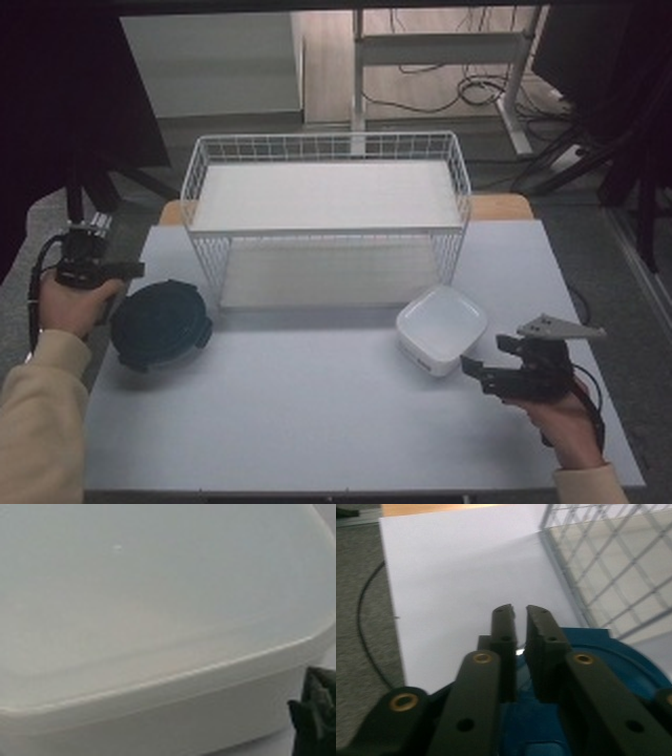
### Is the point at column 216, row 740 nearer to the camera than the point at column 145, row 612, or the other way round?
the point at column 145, row 612

### Let me know whether the container near column 141, row 588 is farther from the camera than 28 centimetres.
no

### Tell which is farther away: the point at column 15, row 726 or the point at column 103, row 540.
the point at column 103, row 540

### In this picture, how far from the camera is the point at column 131, row 509? A rough figure will do. Don't use digits.
eighteen centimetres

### Distance of the point at column 98, row 603 from the lens? A rough figure will do. Don't use digits.
fifteen centimetres

